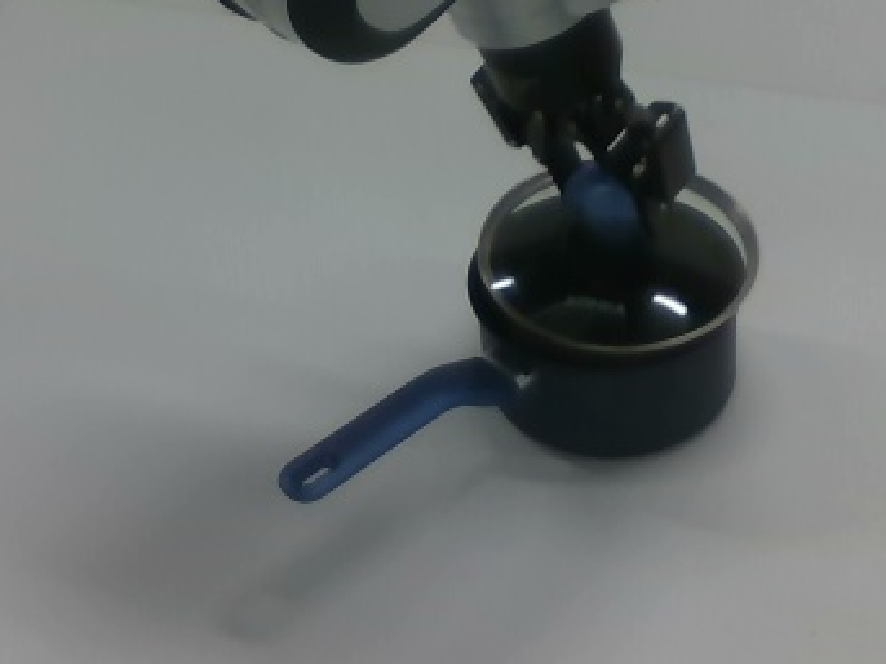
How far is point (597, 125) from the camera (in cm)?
87.0
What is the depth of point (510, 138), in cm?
95.5
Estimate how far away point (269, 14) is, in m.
0.741
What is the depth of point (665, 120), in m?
0.843
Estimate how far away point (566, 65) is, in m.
0.829
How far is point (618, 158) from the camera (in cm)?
88.1
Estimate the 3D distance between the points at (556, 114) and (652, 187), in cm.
6.7
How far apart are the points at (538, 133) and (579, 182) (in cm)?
7.4
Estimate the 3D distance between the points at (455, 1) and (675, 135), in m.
0.147
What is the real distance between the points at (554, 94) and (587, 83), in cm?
1.9
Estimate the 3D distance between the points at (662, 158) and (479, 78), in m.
0.129
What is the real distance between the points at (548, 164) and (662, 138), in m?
0.119
